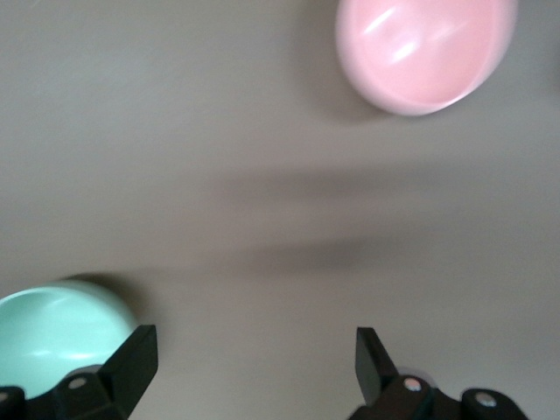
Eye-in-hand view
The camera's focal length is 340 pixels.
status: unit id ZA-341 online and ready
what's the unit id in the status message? the unit id is ZA-341.
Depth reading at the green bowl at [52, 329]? 340 mm
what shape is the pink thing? rounded, like a bowl
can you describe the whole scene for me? a camera looks at a smooth grey surface with a glossy pink bowl near the top right and a mint green one at the lower left, both cut off by the frame. two black gripper fingers with visible screws reach in from the bottom. soft shadows fall across the otherwise empty middle.
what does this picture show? it shows two shiny, rounded bowl-like objects, one pink and one mint green, on a plain grey surface with black gripper fingers at the bottom edge.
